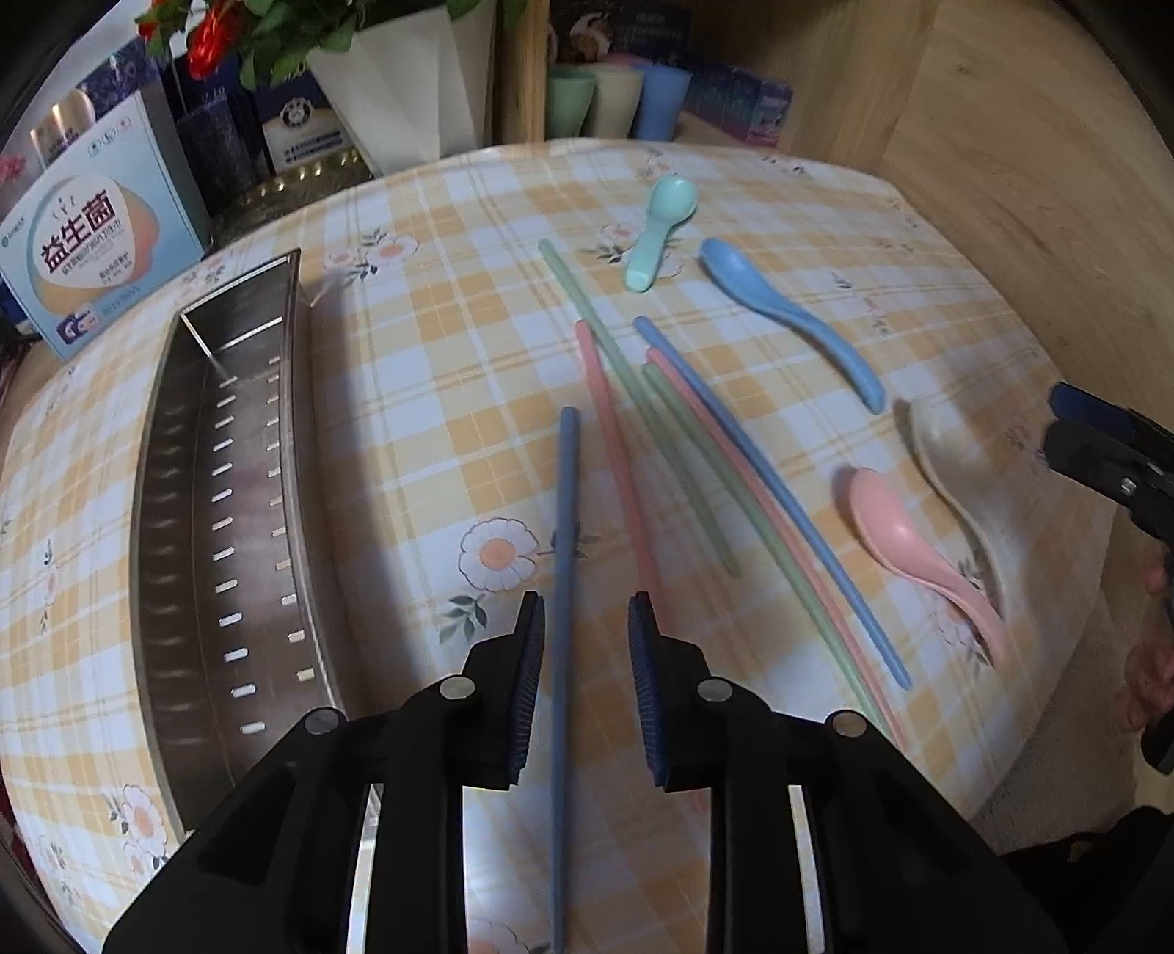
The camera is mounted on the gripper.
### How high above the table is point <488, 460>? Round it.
Around 0 cm.

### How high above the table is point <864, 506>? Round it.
Around 2 cm.

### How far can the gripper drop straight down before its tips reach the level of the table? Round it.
Around 3 cm.

